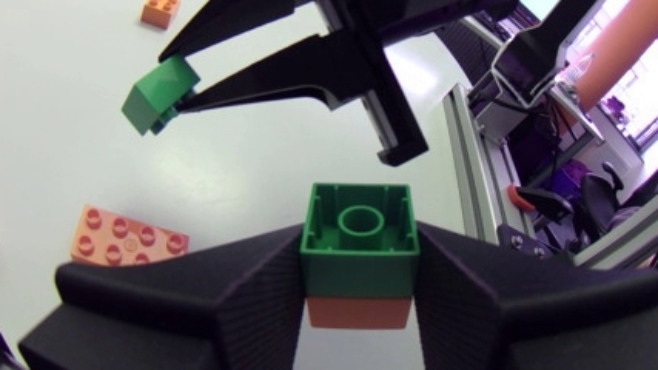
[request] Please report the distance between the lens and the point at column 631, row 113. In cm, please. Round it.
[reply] 240
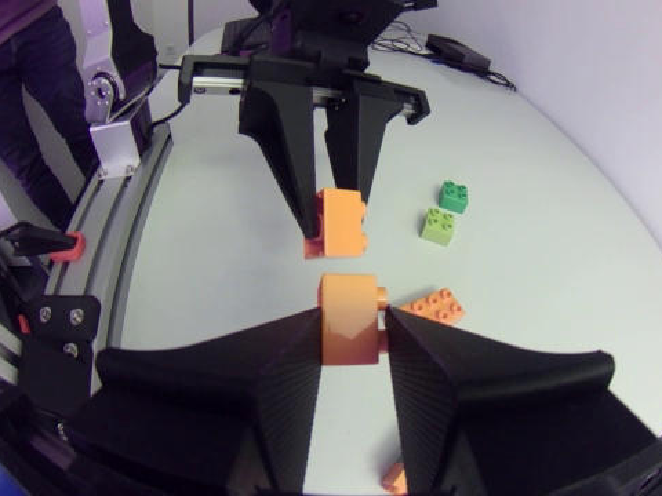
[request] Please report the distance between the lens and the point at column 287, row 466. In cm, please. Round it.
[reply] 7
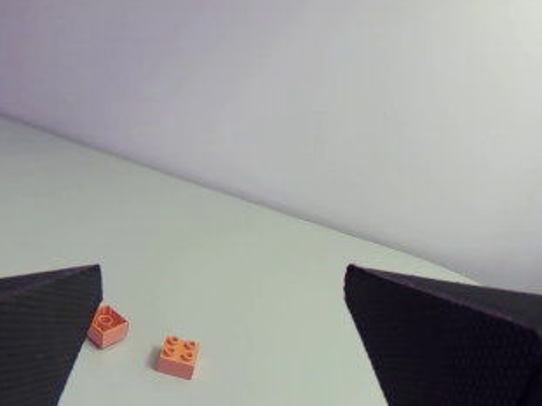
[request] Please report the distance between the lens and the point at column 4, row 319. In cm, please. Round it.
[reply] 6
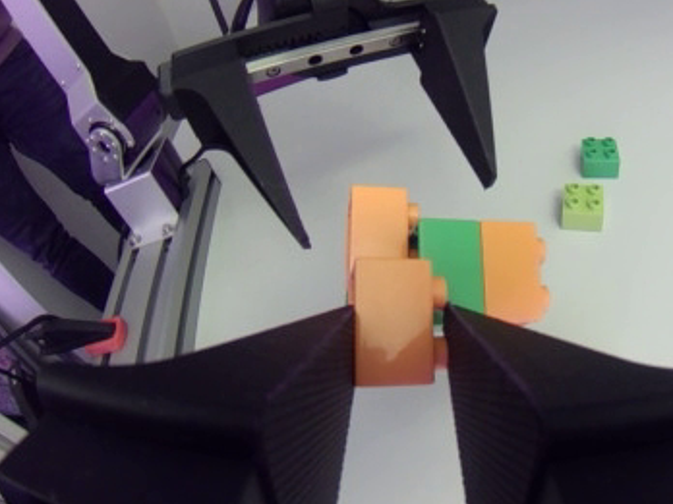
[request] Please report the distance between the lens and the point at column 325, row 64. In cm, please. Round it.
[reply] 20
